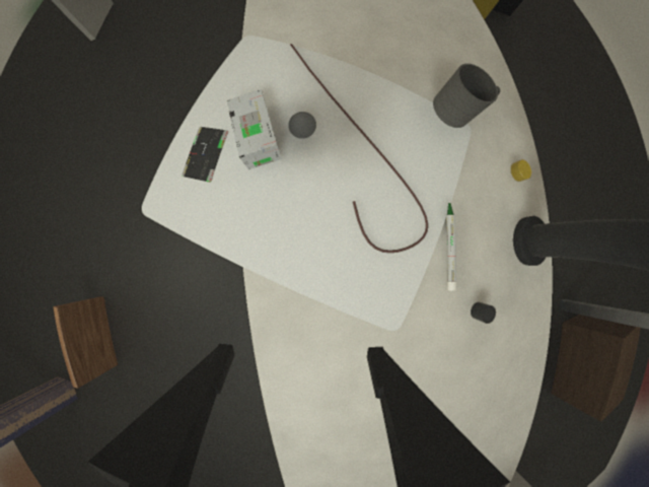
The actual distance between the marker @ (x=451, y=249) and point (x=592, y=191) is close to 2177 millimetres.
The distance from the camera to the cylinder @ (x=483, y=312) is 339 millimetres.
Between point (x=196, y=85) and the ball @ (x=302, y=125), the nearer to the camera turns out to be the ball @ (x=302, y=125).
The real-world distance between the ball @ (x=302, y=125) and the mug @ (x=459, y=100) is approximately 234 millimetres.
The card @ (x=205, y=153) sits 357 millimetres from the camera.
The camera is separated from the box @ (x=253, y=130) by 307 millimetres.
